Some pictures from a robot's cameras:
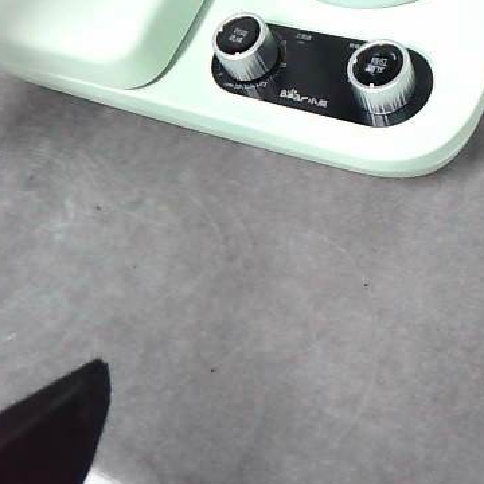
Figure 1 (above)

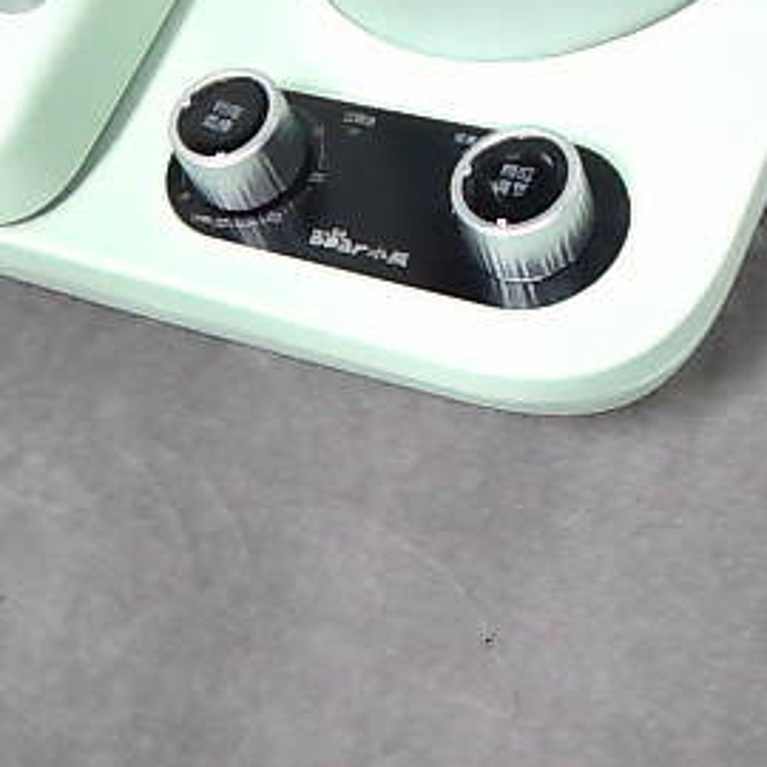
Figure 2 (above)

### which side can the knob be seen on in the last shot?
left

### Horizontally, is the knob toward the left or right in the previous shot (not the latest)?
right

